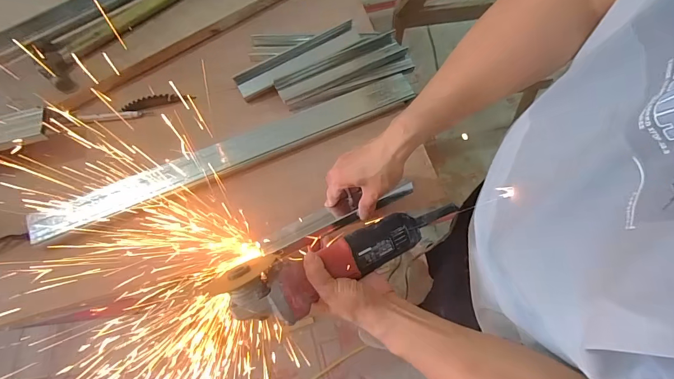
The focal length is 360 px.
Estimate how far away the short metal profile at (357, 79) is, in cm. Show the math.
Endpoints: (289, 108), (409, 57)
Actual span ≈ 22.5 cm
Apparent span = √((409 - 289)² + (108 - 57)²) = 130 px
Distance from the camera = focal length · actual span / apparent span = 360 · 22.5 / 130 = 62.3 cm
